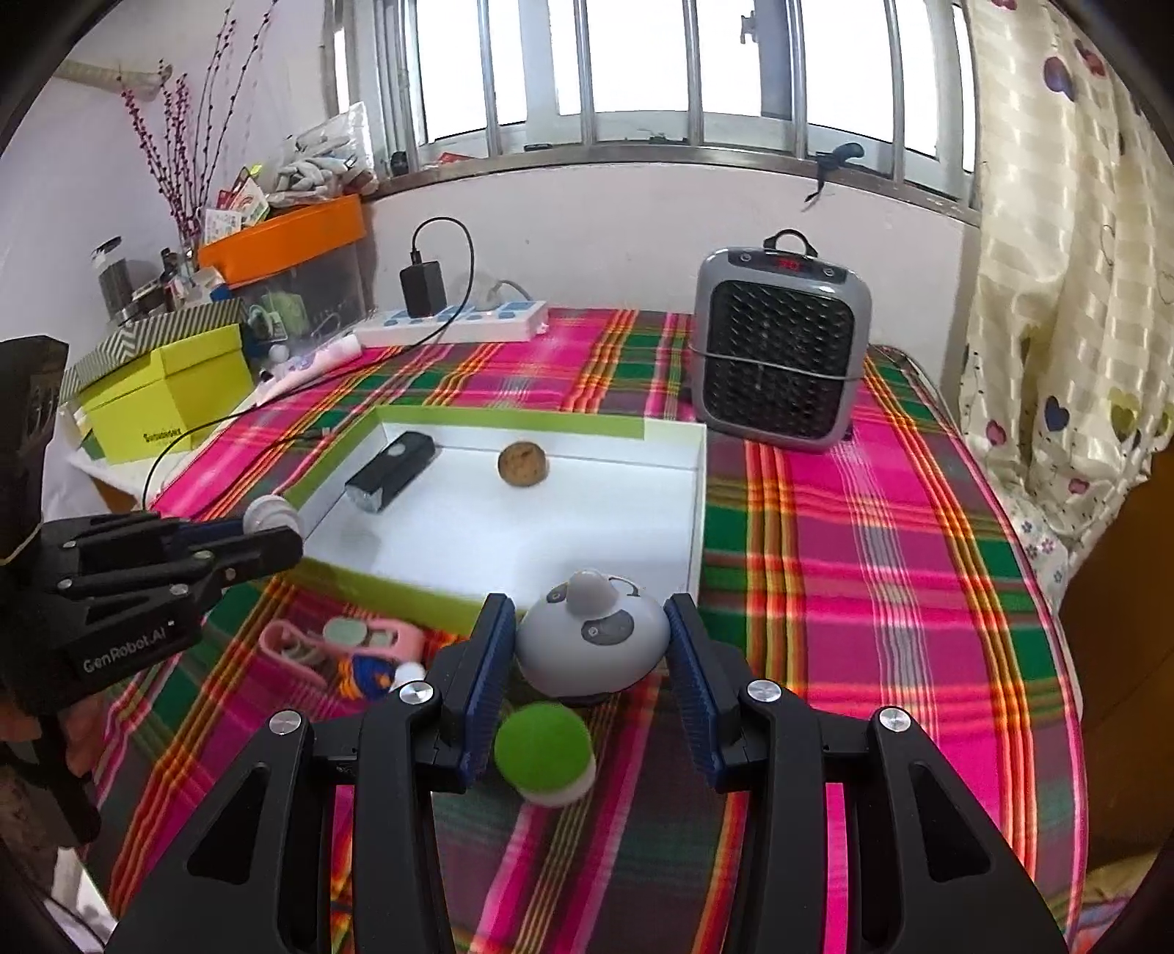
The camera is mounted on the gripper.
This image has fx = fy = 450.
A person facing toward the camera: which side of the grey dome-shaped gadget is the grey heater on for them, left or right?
Left.
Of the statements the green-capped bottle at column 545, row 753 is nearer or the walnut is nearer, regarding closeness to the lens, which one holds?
The green-capped bottle is nearer.
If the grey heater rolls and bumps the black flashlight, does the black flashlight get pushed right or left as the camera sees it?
Left.
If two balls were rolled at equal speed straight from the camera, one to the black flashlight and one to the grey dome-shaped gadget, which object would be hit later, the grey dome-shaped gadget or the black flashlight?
The black flashlight.
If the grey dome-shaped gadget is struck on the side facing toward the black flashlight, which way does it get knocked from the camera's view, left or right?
Right.
